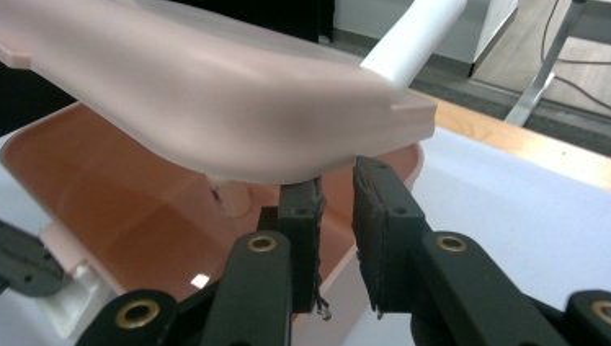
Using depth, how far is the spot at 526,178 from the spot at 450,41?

143.8 centimeters

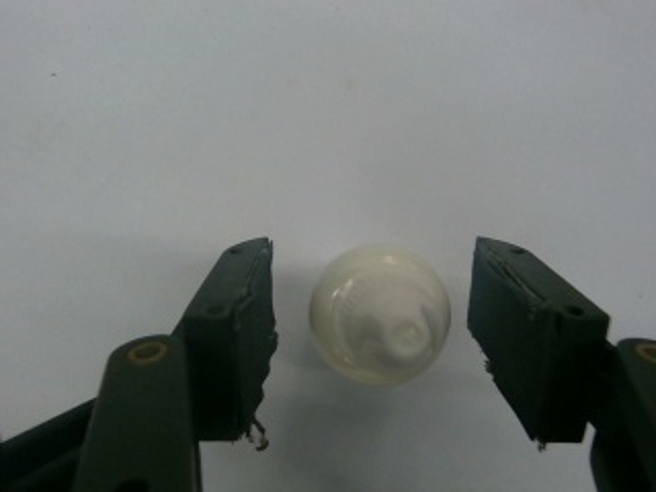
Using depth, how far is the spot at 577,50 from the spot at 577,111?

2.1 centimeters

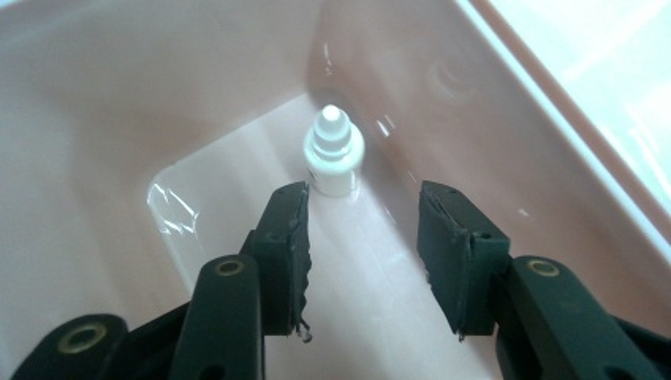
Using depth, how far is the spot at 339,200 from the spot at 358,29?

9.6 centimeters

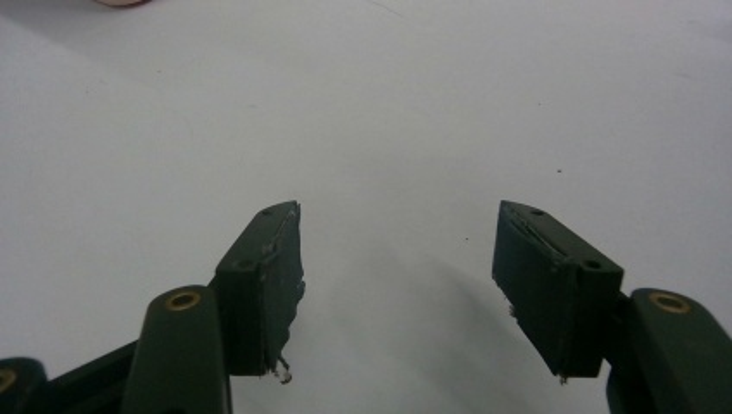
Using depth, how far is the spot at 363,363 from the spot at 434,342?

2.2 centimeters

